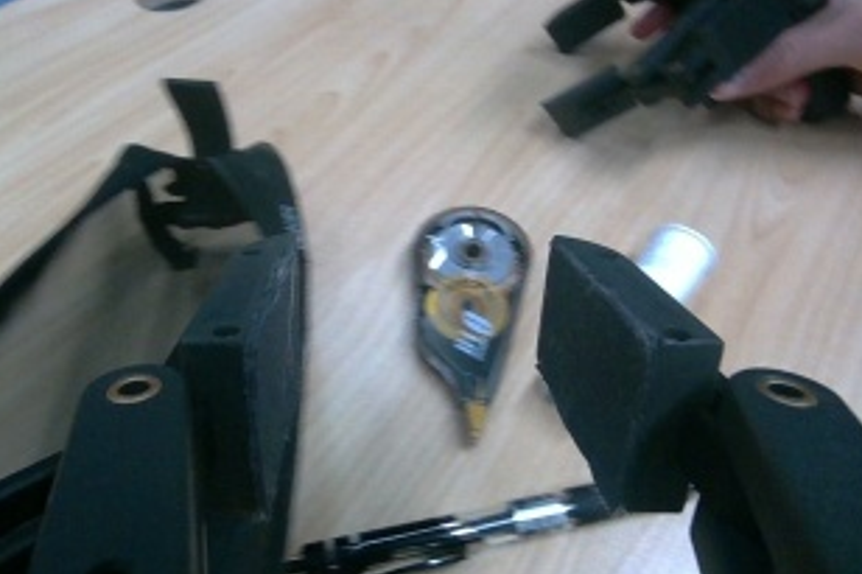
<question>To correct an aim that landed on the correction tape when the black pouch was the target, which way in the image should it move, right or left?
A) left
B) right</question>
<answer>A</answer>
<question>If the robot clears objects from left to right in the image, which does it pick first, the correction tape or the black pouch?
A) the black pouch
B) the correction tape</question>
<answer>A</answer>
